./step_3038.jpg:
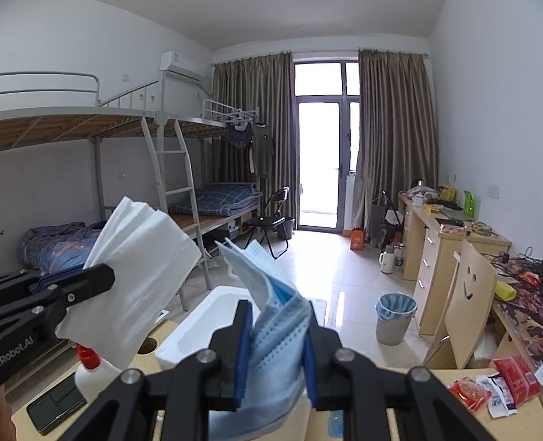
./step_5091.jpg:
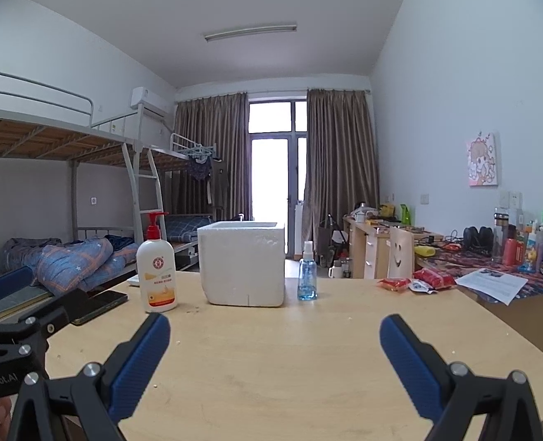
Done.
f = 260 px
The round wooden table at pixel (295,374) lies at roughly 27.7 centimetres from the camera.
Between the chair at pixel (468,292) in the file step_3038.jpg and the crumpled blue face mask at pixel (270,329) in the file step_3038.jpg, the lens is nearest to the crumpled blue face mask.
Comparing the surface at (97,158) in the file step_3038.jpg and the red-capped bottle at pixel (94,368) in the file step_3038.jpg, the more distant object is the surface at (97,158) in the file step_3038.jpg.
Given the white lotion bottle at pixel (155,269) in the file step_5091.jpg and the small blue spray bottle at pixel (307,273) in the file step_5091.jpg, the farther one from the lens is the small blue spray bottle.
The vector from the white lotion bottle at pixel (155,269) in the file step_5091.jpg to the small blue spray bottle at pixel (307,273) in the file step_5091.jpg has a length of 31.1 centimetres.
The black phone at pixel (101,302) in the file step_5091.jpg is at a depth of 43.3 centimetres.
